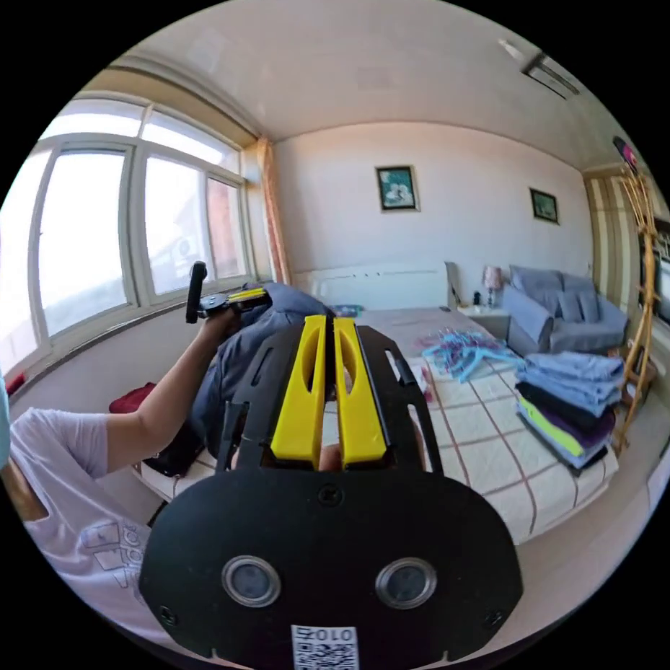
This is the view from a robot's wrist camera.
<question>Is it the case that the surface at column 405, row 282 lies farther from the camera than the surface at column 283, row 499? Yes or no?</question>
<answer>Yes</answer>
<question>Say the depth of the surface at column 446, row 355. No need to be exact.</question>
<answer>3 feet</answer>
<question>Can you tell how far the surface at column 299, row 245 is from the camera? No need to be exact.</question>
<answer>8 feet</answer>
<question>The surface at column 405, row 315 is less than 20 feet from camera, true? Yes or no?</question>
<answer>Yes</answer>
<question>the depth at the surface at column 430, row 262? No need to be exact.</question>
<answer>7 feet</answer>
